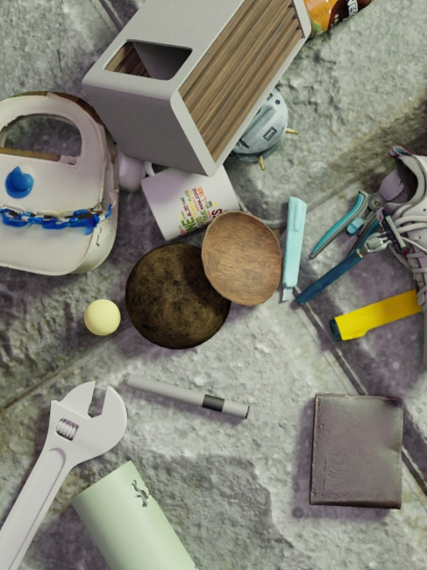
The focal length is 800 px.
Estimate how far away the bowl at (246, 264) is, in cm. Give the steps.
Edges: (241, 211), (241, 305)
True size across the line of sight ≈ 10.4 cm
Size in the image = 305 − 211 = 94 px
Depth = focal length × true size ÷ size in the image = 800 × 10.4 ÷ 94 = 88.5 cm
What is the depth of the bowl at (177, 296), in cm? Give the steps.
Edges: (125, 302), (231, 302)
True size across the line of sight ≈ 11.7 cm
Size in the image = 231 − 125 = 106 px
Depth = focal length × true size ÷ size in the image = 800 × 11.7 ÷ 106 = 88.3 cm
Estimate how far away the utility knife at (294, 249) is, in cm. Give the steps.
Edges: (298, 197), (287, 301)
True size across the line of sight ≈ 11.9 cm
Size in the image = √((298 − 287)² + (301 − 197)²) = 105 px
Depth = focal length × true size ÷ size in the image = 800 × 11.9 ÷ 105 = 90.7 cm
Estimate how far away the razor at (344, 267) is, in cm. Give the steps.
Edges: (301, 304), (381, 227)
True size across the line of sight ≈ 12.0 cm
Size in the image = √((381 − 301)² + (304 − 227)²) = 111 px
Depth = focal length × true size ÷ size in the image = 800 × 12.0 ÷ 111 = 86.5 cm
